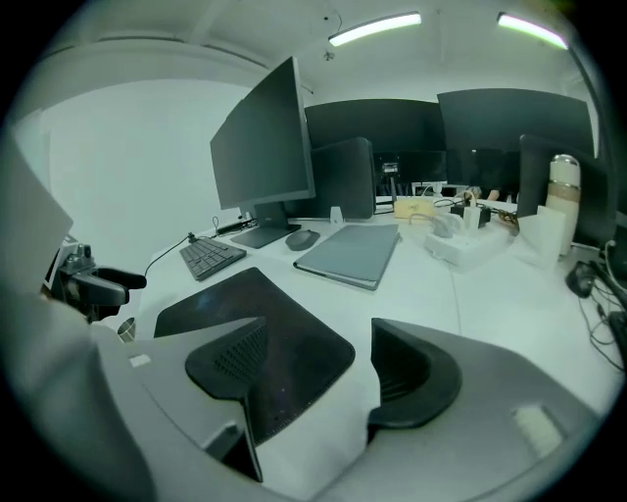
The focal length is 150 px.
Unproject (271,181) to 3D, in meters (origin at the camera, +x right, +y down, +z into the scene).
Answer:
(-0.103, -0.157, 0.325)

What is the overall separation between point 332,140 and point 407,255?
520 millimetres

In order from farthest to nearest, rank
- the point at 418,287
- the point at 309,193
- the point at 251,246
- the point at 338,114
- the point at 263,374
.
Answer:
the point at 338,114 > the point at 251,246 > the point at 309,193 > the point at 418,287 > the point at 263,374

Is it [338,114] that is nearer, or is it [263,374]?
[263,374]

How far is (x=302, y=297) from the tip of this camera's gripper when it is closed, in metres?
0.089

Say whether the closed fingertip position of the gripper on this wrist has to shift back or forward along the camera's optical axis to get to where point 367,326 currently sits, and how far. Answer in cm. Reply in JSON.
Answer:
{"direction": "forward", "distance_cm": 2.9}

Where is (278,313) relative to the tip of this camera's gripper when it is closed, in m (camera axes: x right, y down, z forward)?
(-0.038, 0.027, 0.062)

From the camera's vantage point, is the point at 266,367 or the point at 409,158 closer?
the point at 266,367

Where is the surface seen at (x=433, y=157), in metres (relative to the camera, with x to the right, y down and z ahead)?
(0.504, -0.387, 0.468)

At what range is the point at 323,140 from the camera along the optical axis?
50.8cm

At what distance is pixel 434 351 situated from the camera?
0.042 meters

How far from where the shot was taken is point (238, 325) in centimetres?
6.9

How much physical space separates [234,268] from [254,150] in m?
0.300

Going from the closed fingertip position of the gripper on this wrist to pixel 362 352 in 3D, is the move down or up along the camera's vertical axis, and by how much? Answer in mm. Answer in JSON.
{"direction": "down", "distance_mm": 40}

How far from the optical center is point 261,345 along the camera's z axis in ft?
0.254

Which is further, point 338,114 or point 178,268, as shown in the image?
point 338,114

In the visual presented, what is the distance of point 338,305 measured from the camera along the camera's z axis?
0.170 meters

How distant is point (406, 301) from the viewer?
0.153 metres

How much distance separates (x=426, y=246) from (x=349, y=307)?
204 millimetres

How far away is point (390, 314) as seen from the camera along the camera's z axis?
0.143m

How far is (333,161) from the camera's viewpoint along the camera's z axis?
16.03 inches

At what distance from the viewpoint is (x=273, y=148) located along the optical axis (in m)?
0.285

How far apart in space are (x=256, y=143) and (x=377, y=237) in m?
0.371

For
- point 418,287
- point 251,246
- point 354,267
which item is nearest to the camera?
point 418,287

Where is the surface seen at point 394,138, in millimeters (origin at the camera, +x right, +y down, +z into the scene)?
(314, -435, 466)

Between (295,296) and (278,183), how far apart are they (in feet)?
0.818

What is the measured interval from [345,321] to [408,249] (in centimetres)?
20.0
